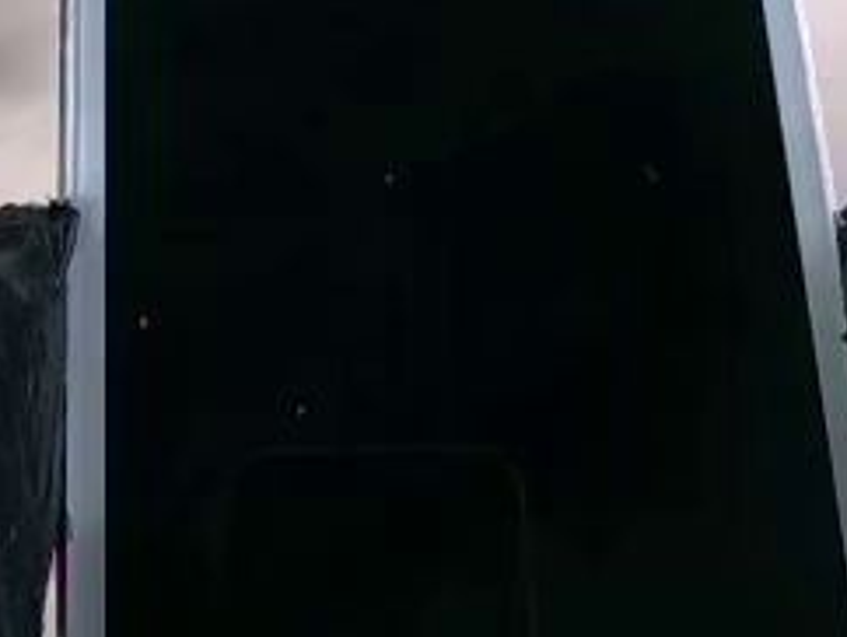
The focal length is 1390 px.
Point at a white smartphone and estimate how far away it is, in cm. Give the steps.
Location: (435, 197)
Edges: (78, 232), (831, 232)
Size in pixels = 831 - 78 = 753 px
Actual size ≈ 5.4 cm
Distance from the camera = focal length × actual size / size in pixels = 1390 × 5.4 / 753 = 10.0 cm
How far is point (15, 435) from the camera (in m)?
0.083
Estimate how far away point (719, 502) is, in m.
0.093
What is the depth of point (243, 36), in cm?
10.6
